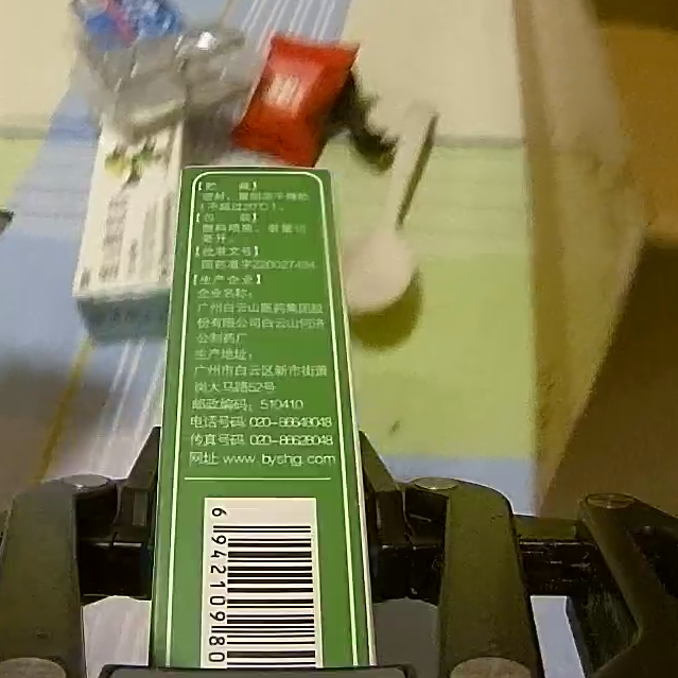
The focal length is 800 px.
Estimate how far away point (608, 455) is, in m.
0.19
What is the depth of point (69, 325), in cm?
31.1
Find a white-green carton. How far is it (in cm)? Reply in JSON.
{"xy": [127, 226], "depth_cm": 31.1}
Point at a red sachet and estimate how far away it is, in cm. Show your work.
Location: (292, 93)
Edges: (256, 81), (332, 111)
Size in pixels = √((332 − 256)² + (111 − 81)²) = 82 px
Actual size ≈ 3.9 cm
Distance from the camera = focal length × actual size / size in pixels = 800 × 3.9 / 82 = 38.0 cm
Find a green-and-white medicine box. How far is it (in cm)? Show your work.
Location: (255, 375)
Edges: (162, 418), (354, 418)
Size in pixels = 354 − 162 = 192 px
Actual size ≈ 2.7 cm
Distance from the camera = focal length × actual size / size in pixels = 800 × 2.7 / 192 = 11.2 cm
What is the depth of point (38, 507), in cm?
9.1
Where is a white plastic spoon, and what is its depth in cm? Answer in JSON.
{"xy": [393, 226], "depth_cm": 33.5}
